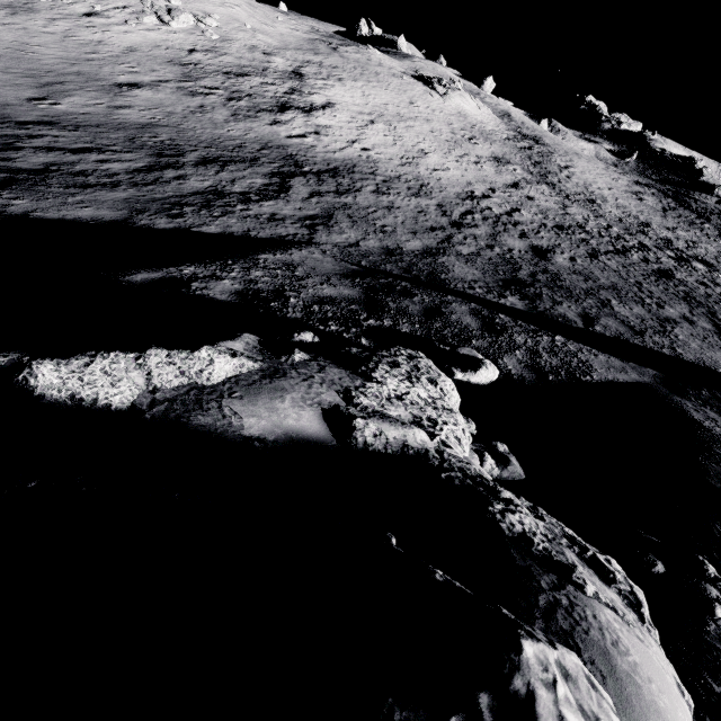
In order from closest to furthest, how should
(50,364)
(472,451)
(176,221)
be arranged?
(50,364) → (472,451) → (176,221)

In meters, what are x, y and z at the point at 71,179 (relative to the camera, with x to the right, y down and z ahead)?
(-7.30, -4.57, 9.11)

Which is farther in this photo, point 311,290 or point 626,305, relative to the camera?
point 626,305

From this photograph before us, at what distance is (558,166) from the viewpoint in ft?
102

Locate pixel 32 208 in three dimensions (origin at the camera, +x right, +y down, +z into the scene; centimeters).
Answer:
(-661, -305, 726)

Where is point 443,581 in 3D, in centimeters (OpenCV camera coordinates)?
(24, 65, 106)

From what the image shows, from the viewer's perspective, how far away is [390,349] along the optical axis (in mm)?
3615

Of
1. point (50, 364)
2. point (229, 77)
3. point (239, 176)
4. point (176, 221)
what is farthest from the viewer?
point (229, 77)

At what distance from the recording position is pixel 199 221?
8.59m

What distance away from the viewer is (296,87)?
2280cm

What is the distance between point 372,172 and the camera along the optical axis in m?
16.0

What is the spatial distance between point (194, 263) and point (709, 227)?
37380 mm

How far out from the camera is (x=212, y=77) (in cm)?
1994

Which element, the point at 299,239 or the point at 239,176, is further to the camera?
the point at 239,176

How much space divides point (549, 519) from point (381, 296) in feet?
16.6

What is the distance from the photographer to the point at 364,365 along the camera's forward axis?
2912mm

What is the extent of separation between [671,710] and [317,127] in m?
22.6

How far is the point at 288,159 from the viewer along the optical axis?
14.6 m

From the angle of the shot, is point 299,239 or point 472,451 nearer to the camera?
point 472,451

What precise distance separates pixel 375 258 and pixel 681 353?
22.4ft

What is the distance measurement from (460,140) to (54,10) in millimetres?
25673

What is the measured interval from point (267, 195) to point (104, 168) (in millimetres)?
4469

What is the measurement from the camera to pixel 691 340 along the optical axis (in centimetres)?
834
